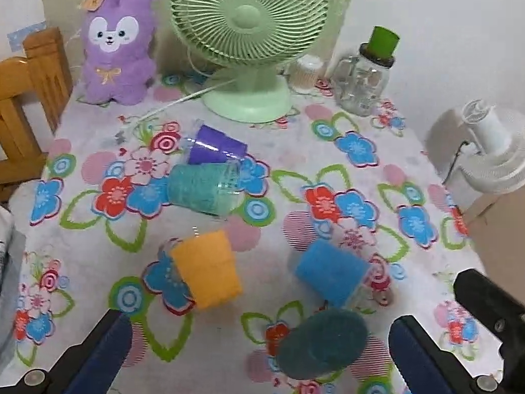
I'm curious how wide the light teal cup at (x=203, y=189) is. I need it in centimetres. roughly 6.0 centimetres
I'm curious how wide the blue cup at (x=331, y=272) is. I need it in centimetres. roughly 7.2 centimetres
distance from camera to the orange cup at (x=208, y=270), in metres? roughly 0.304 metres
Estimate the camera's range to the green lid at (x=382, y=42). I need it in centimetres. roughly 44.9 centimetres
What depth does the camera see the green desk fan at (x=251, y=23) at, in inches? roughly 12.5 inches
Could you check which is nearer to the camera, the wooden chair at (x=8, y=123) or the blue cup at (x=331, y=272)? the blue cup
